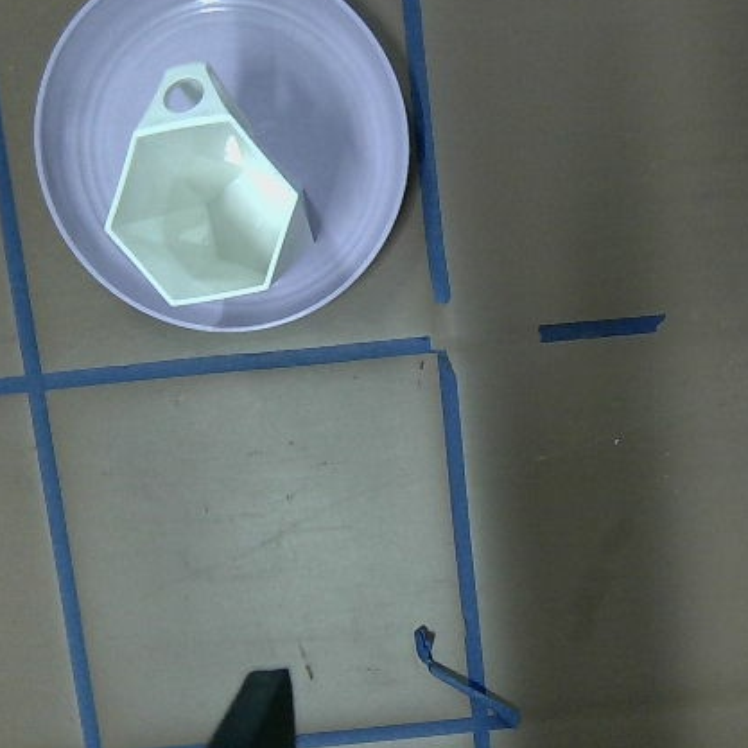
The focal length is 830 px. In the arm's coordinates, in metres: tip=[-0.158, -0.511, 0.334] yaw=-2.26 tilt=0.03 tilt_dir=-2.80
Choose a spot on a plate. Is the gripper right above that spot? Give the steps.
Plate: pixel (296, 60)
Where the gripper would land: (495, 406)
Gap right in the image ~ -0.110 m
Gap up in the image ~ 0.198 m
Image right, in the arm's axes = (cos(yaw), sin(yaw)) = (cos(-2.26), sin(-2.26)) = (-0.636, -0.772)
Image up, in the arm's axes = (-sin(yaw), cos(yaw)) = (0.772, -0.636)
Move = gap right * image right + gap up * image up = -0.110 * (-0.636, -0.772) + 0.198 * (0.772, -0.636) = (0.223, -0.041) m
New position = tip + move = (-0.158, -0.511) + (0.223, -0.041) = (0.065, -0.552) m
Length of the move = sqrt(0.223**2 + (-0.041)**2) = 0.227 m
Lined up (within 0.02 m)? 0.227 >= 0.02, so no
